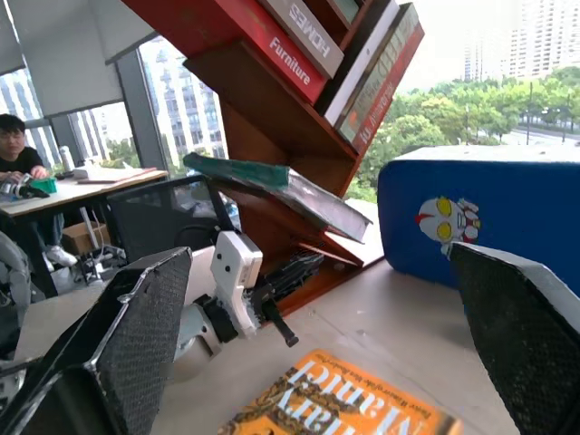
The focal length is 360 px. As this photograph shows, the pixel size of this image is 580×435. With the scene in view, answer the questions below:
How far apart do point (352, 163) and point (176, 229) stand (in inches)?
29.76

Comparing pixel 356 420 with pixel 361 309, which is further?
pixel 361 309

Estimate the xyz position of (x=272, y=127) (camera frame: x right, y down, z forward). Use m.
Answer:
(-0.023, -0.138, 0.539)

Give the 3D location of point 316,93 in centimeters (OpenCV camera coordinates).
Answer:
(3.5, -14.9, 42.5)

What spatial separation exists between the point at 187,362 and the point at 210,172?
23.3 cm

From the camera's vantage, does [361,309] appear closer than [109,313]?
No

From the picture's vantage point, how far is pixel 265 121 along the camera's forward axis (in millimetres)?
528

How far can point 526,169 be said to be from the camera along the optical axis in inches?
13.99

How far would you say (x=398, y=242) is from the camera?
0.494 meters

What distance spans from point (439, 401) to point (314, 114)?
0.331m

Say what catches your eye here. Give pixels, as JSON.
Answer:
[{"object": "person", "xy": [14, 154]}]

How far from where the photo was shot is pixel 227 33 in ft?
1.177

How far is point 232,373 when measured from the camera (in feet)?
1.248

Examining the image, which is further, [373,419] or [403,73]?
[403,73]

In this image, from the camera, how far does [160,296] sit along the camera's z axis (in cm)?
8.1

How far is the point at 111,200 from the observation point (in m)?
1.007

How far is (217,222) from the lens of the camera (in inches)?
46.90
